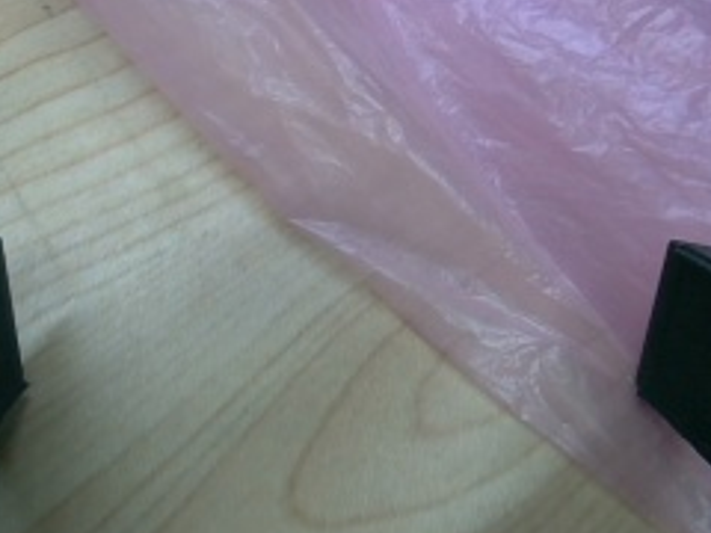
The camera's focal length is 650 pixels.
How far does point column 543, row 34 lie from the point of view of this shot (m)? 0.130 m
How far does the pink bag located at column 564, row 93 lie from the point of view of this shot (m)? 0.125 m
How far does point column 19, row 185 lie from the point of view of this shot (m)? 0.105 m
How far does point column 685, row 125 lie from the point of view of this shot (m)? 0.125 m
